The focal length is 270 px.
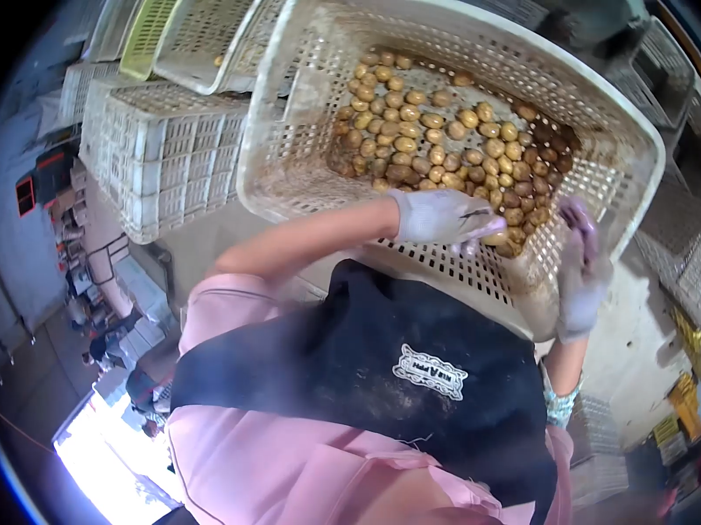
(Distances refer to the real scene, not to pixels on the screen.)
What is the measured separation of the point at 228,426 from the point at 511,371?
24.7cm

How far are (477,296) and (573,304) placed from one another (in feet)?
0.456

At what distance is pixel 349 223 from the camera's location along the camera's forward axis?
10.97 inches

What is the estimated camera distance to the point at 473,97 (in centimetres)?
42.4

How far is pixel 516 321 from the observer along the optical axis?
0.316m

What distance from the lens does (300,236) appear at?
0.958 feet

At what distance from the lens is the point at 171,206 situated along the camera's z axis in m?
0.525

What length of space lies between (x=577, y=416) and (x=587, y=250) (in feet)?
6.661

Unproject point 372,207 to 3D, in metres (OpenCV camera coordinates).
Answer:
(0.023, -0.057, 0.277)

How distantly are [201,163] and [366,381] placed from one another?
24.12 inches

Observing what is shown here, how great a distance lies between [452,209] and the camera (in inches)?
10.29

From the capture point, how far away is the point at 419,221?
0.854 feet

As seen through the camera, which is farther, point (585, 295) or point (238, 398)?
point (585, 295)

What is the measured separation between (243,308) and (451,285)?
0.259 m

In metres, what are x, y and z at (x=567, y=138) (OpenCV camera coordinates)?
(0.406, -0.248, 0.347)

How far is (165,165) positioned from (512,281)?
2.376ft

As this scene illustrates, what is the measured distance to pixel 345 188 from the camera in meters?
0.536

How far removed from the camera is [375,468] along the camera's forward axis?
132 millimetres

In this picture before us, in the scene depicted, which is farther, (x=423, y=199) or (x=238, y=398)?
(x=423, y=199)

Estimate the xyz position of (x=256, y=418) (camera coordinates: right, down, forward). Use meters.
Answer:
(-0.066, 0.104, 0.152)
